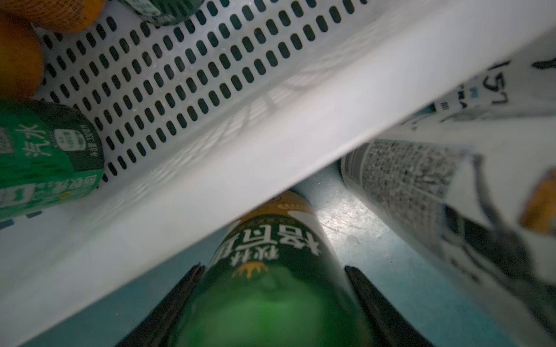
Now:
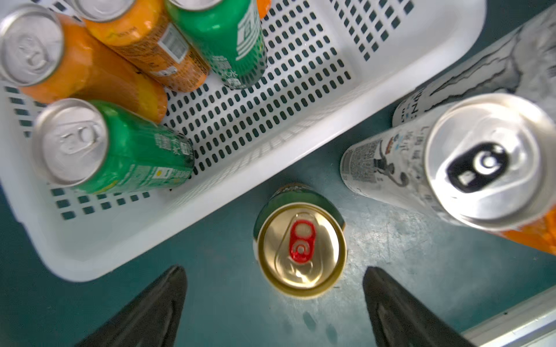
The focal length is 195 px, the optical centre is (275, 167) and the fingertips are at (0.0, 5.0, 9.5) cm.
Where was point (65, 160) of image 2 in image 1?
out of view
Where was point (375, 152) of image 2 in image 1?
[454, 187]
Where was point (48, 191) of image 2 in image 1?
out of view
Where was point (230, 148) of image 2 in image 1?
[163, 132]
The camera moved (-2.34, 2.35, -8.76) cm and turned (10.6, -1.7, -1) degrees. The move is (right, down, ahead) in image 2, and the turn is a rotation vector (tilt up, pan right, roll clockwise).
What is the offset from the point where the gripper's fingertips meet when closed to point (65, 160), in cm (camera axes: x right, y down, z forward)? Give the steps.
Match in image 1: out of view, so can't triangulate
Depth by eye ≈ 12.6 cm
Right of the camera = (x - centre x) × depth / focal length = (65 - 275) × 12.6 / 195 = -13.6 cm
Down from the camera = (y - centre y) × depth / focal length = (160 - 167) × 12.6 / 195 = -0.5 cm
From the fingertips = (right, down, depth) - fingertips = (-13.6, -0.5, 12.6) - (0.0, 5.0, 9.5) = (-13.6, -5.5, 3.1) cm
Between the fingers? no
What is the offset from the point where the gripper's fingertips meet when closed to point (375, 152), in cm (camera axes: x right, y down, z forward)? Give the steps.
Match in image 1: (454, 187)
Lens distortion: small
With the camera's turn undone = (454, 187) rotated by (-10.6, 1.7, 1) degrees = (472, 229)
Disparity in x = 472 - 375 = 97 px
Pixels from centre = 472 - 275 = 197 px
Depth = (focal length × move right - pixels from centre × move ahead) / disparity = (195 × (-2.34) - 197 × (-8.76)) / 97 = (-456.3 - (-1725.72)) / 97 = 1269.42 / 97 = 13.1 cm
Right of the camera = (x - centre x) × depth / focal length = (375 - 275) × 13.1 / 195 = 6.7 cm
Down from the camera = (y - centre y) × depth / focal length = (152 - 167) × 13.1 / 195 = -1.0 cm
From the fingertips = (right, down, depth) - fingertips = (6.7, -1.0, 13.1) - (0.0, 5.0, 9.5) = (6.7, -6.0, 3.6) cm
Between the fingers? no
